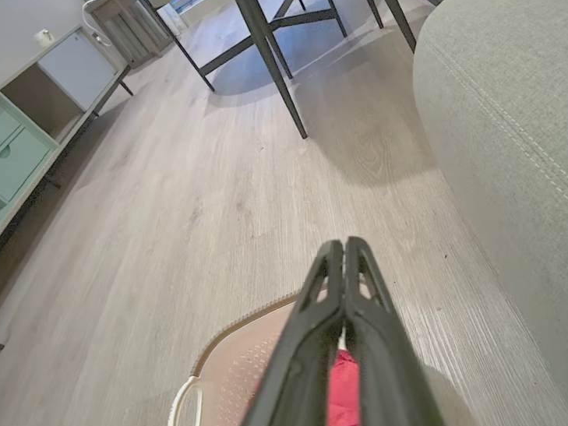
### depth from camera for the spot at (62, 66)
The depth is 2.22 m.

### How far is the laundry basket at (233, 376) from me, looking through this camera?
Roughly 0.58 m.

### What depth does the camera see the spot at (386, 11) at?
It's roughly 1.41 m from the lens.

